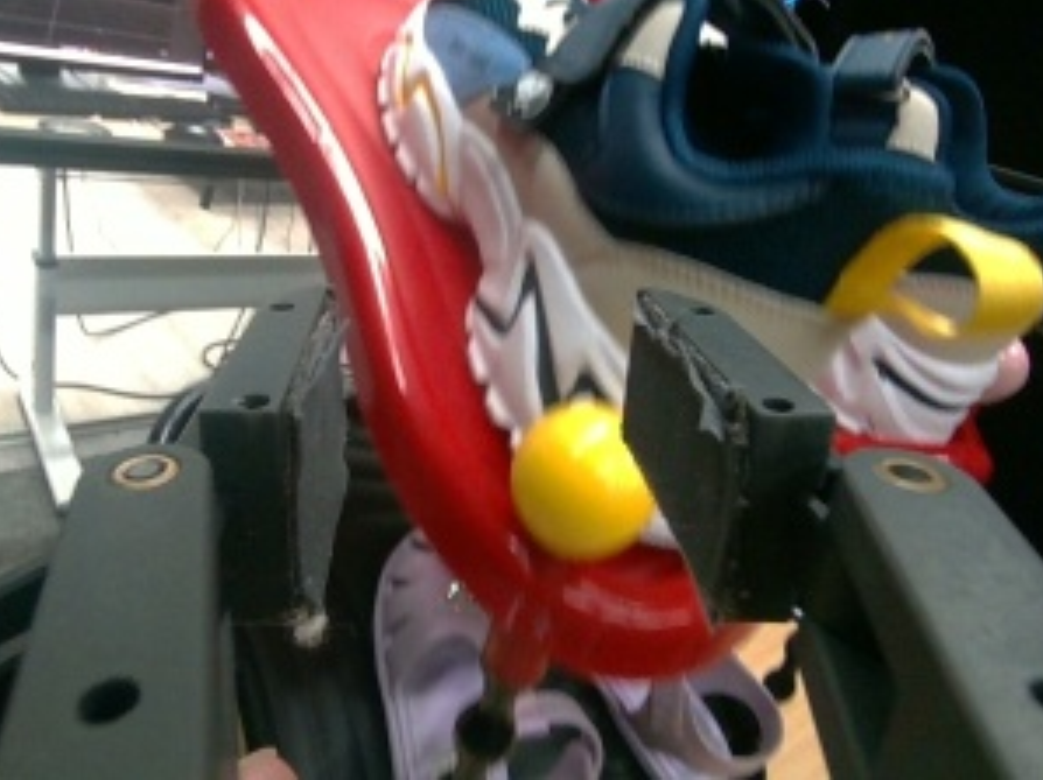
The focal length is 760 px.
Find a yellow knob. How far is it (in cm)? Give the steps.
Pixel: (579, 480)
Edges: (547, 409), (607, 559)
Size in the image = √((607 − 547)² + (559 − 409)²) = 162 px
Actual size ≈ 3.4 cm
Depth = focal length × actual size ÷ size in the image = 760 × 3.4 ÷ 162 = 16.0 cm
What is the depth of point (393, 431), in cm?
18.3
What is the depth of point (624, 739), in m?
0.379
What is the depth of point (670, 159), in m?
0.171
